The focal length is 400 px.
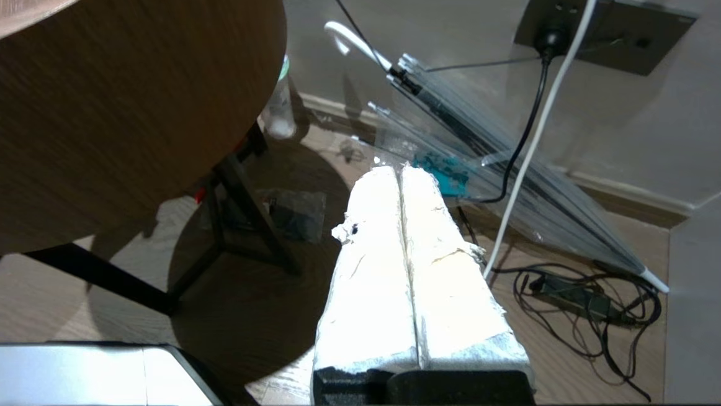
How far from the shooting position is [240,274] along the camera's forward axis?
73.2 centimetres

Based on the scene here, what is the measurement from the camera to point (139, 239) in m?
0.778

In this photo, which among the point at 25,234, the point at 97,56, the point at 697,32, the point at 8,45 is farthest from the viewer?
the point at 697,32

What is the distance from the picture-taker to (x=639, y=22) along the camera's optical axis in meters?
0.448

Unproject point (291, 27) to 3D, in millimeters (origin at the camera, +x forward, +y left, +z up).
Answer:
(669, 114, 294)

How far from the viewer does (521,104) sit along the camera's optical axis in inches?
24.64

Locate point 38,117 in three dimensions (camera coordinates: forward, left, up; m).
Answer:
(0.200, 0.162, 0.043)

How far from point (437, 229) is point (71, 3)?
0.190 m

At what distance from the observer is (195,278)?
2.371 feet

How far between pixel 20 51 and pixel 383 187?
0.585 ft

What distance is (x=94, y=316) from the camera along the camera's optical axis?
2.313ft

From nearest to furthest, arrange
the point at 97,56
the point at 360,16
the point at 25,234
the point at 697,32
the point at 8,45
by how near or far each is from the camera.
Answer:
1. the point at 8,45
2. the point at 97,56
3. the point at 25,234
4. the point at 697,32
5. the point at 360,16

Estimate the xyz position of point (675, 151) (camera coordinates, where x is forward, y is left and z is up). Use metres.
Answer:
(0.603, -0.485, 0.080)

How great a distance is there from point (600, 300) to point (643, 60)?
1.311ft

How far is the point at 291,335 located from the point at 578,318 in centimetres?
50.1

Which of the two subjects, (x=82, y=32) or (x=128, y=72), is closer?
(x=82, y=32)

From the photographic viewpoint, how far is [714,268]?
61.6 centimetres

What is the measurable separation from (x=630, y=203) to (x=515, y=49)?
40.6cm

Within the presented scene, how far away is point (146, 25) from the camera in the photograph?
205 mm

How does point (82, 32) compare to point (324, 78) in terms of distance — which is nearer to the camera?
point (82, 32)

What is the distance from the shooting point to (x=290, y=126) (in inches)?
34.00

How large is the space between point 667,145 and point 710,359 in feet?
1.056
